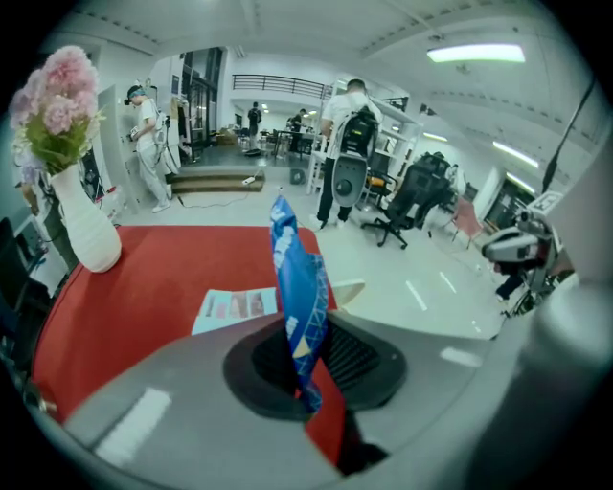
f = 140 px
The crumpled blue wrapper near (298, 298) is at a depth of 0.076 metres.
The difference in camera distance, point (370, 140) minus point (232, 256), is 0.815 metres.
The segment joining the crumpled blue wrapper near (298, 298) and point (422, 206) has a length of 1.804 metres.
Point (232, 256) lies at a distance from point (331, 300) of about 0.187 metres.
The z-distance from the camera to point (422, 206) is 1.302 metres.
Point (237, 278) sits 0.209 metres from the camera.
